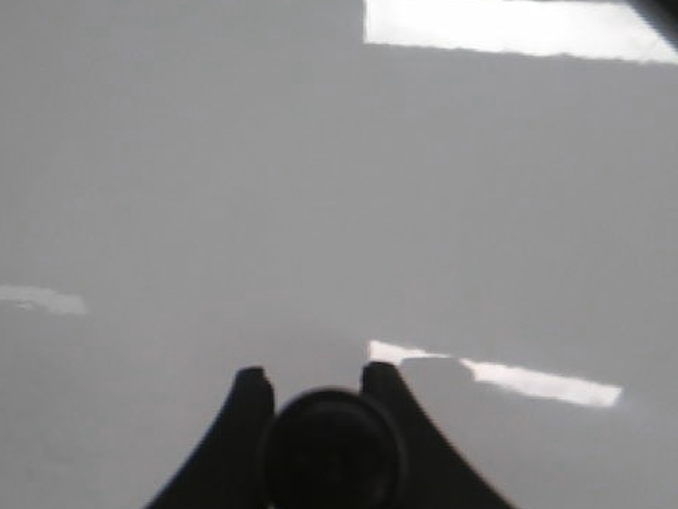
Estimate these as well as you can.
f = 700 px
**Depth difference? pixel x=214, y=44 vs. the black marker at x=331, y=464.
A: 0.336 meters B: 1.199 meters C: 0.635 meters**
A

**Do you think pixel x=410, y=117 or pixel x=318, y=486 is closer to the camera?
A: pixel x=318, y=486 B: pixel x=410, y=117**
A

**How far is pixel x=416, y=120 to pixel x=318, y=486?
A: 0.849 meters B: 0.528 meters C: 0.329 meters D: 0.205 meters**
C

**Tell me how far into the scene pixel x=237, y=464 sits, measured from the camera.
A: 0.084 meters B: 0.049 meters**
A

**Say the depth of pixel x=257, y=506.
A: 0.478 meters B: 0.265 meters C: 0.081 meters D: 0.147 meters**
C

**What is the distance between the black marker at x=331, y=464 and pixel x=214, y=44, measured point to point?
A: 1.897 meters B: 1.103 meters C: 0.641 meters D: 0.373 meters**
D

